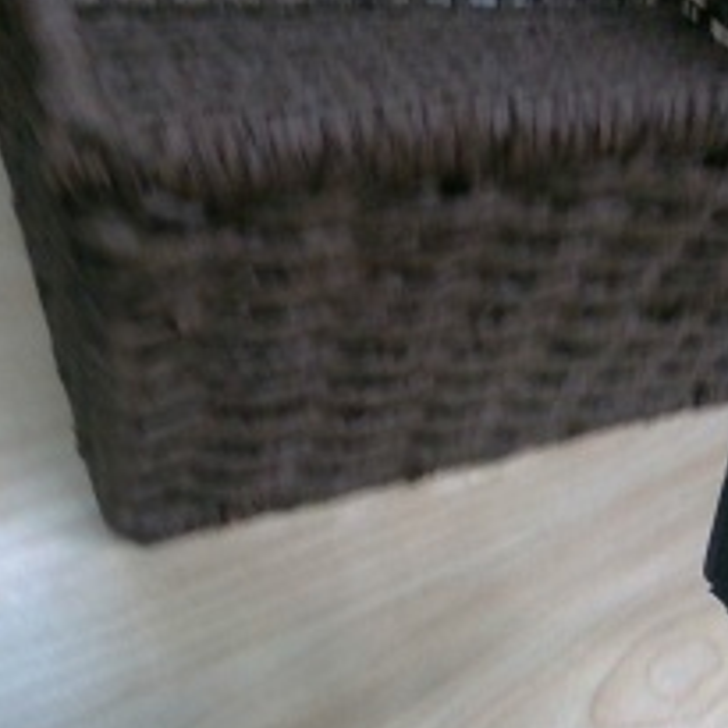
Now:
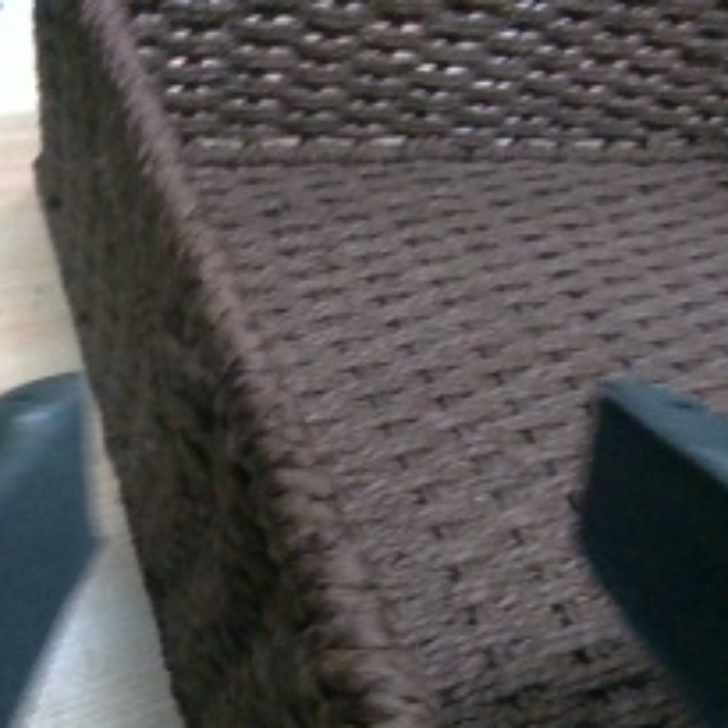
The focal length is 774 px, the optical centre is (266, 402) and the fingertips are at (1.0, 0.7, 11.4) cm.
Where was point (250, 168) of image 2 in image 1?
[161, 17]
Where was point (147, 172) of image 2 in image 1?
out of view
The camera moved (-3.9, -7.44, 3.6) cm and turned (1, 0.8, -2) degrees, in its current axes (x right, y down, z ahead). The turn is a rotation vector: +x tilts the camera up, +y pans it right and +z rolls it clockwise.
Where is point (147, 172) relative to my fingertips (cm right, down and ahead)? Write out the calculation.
Same point in image 1: out of view, so can't triangulate
Depth by eye ≈ 14.0 cm
Right of the camera = (x − centre x) × depth / focal length = (147 − 266) × 14.0 / 774 = -2.2 cm
Down from the camera = (y − centre y) × depth / focal length = (172 − 402) × 14.0 / 774 = -4.2 cm
From the fingertips = (right, down, depth) − fingertips = (-2.2, -4.2, 14.0) − (1.0, 0.7, 11.4) = (-3.2, -4.9, 2.6) cm
Would closing now pinch that exact spot? no
